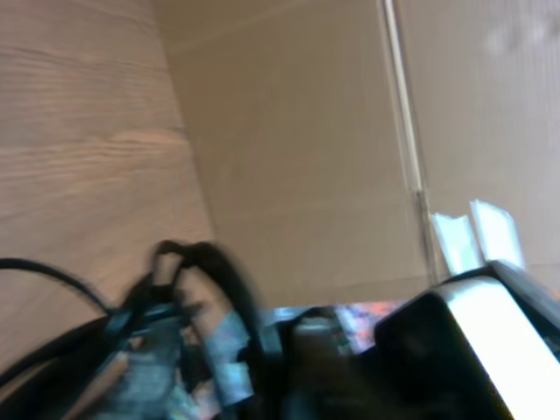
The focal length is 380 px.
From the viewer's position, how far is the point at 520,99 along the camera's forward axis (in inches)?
25.99

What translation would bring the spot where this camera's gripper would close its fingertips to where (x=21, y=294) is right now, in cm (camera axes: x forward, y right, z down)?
(29.9, -27.6, 6.0)

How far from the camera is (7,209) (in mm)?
394

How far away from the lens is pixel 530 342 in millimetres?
114

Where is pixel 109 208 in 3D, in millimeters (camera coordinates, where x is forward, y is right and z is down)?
(547, -256, -3)

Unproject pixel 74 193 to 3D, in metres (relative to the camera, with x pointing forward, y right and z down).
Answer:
(0.488, -0.278, -0.023)

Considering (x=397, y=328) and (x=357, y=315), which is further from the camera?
(x=357, y=315)

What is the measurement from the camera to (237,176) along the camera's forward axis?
81.3cm

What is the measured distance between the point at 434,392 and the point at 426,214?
66.7cm

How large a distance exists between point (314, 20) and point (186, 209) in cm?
43.3

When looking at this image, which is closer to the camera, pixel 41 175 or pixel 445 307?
pixel 445 307

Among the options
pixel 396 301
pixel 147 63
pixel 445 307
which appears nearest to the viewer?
pixel 445 307

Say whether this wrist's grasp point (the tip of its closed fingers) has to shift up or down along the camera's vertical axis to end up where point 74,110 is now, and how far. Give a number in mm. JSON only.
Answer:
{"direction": "up", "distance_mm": 176}

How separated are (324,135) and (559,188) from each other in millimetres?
407

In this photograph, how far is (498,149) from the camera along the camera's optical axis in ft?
2.26

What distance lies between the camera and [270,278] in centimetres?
85.9

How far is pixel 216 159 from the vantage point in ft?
2.67

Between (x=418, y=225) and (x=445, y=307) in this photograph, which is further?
(x=418, y=225)

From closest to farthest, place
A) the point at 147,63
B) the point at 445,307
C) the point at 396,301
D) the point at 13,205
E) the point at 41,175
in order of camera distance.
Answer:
1. the point at 445,307
2. the point at 13,205
3. the point at 41,175
4. the point at 147,63
5. the point at 396,301

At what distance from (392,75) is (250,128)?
0.28 meters

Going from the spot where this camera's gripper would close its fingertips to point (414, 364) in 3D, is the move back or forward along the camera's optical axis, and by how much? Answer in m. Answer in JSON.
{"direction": "forward", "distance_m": 0.033}

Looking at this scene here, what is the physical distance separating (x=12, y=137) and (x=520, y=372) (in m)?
0.50

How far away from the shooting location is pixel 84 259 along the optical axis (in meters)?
0.49

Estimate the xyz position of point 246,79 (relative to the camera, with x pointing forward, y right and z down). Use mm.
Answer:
(755, -68, -260)

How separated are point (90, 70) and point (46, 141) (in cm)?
16.1

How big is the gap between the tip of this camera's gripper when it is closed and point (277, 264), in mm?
756

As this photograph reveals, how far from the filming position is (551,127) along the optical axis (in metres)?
0.66
